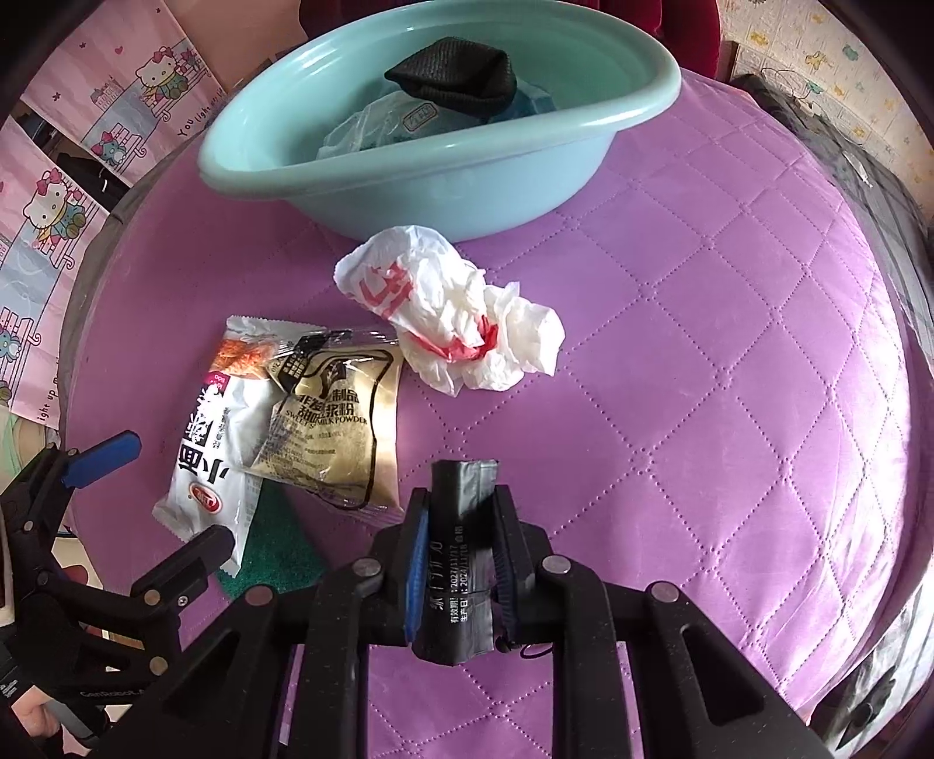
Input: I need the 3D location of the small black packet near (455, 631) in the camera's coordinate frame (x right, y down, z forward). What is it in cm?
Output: (-0.2, 7.6, 10.3)
